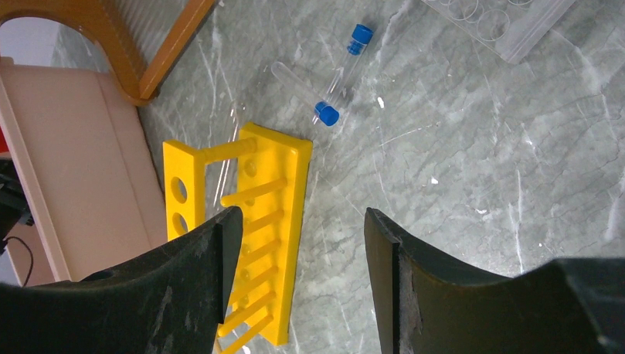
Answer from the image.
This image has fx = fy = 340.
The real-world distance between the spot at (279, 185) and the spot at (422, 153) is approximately 5 inches.
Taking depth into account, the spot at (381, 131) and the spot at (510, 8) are 4 inches apart.
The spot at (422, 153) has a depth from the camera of 9 inches.
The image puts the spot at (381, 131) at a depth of 10 inches.
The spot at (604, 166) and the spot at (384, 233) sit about 6 inches from each other.
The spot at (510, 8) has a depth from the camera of 7 inches.
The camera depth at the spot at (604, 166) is 7 inches.
